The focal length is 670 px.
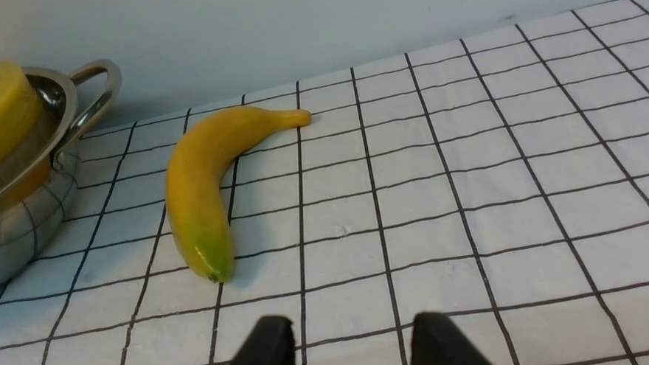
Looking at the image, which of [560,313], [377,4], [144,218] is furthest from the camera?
[377,4]

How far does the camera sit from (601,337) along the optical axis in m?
0.291

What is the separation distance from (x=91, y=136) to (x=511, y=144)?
0.339 metres

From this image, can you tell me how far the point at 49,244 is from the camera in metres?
0.439

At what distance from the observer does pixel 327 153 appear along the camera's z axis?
17.70 inches

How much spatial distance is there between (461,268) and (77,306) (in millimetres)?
218

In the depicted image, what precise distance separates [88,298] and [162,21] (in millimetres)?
232

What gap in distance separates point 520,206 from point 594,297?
2.88 inches

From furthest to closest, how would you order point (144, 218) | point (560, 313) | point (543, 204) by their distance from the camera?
point (144, 218) > point (543, 204) > point (560, 313)

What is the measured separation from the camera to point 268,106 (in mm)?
527

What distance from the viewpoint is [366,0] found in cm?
52.3

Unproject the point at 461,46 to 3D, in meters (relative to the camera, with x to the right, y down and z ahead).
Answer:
(0.108, -0.107, 0.531)

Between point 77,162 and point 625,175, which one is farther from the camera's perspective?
point 77,162

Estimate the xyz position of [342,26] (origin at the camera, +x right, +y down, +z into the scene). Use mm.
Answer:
(14, -124, 535)

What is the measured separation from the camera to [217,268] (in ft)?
1.164

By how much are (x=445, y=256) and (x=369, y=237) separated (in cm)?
4.5

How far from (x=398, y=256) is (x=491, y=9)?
272 mm

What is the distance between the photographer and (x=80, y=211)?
0.463m

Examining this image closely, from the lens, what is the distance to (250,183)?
0.441 m

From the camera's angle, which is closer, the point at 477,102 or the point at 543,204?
the point at 543,204

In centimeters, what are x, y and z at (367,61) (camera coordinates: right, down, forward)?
(3.6, -10.0, 55.4)

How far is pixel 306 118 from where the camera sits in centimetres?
48.3

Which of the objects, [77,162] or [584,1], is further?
[584,1]
